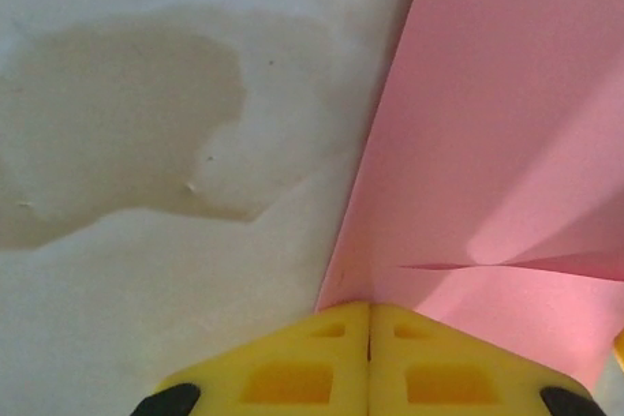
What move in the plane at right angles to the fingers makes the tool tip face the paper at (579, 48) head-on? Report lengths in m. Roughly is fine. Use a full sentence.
Lining up the fingers on the paper at (579, 48) means moving them 0.04 m to the right and 0.04 m up.
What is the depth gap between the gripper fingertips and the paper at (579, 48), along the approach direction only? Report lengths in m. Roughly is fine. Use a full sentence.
Counting only the direction the gripper points, the paper at (579, 48) is ahead of the jaw tips by 0.03 m.
